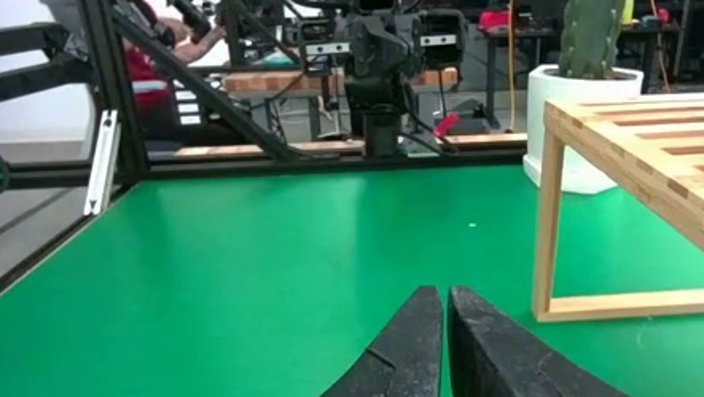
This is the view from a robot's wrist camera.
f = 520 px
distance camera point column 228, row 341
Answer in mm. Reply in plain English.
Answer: Roughly 398 millimetres.
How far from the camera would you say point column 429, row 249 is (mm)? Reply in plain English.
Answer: 518 millimetres or so.
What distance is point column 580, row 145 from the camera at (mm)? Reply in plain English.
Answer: Looks like 279 millimetres.
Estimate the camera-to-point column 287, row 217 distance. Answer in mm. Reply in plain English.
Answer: I'd say 626 millimetres.
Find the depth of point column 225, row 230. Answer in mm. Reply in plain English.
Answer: I'd estimate 603 millimetres.
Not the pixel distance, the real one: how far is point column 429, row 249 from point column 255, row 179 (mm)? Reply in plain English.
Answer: Best guess: 337 millimetres.
